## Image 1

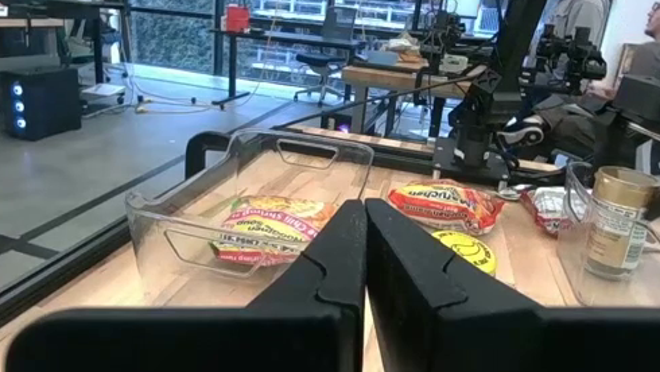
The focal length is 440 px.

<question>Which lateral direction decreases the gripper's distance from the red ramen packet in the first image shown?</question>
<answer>Right</answer>
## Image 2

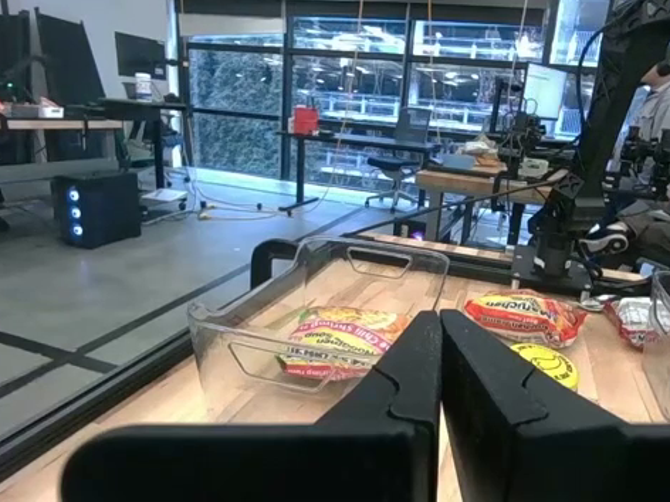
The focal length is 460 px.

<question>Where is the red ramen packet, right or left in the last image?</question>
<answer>Right</answer>
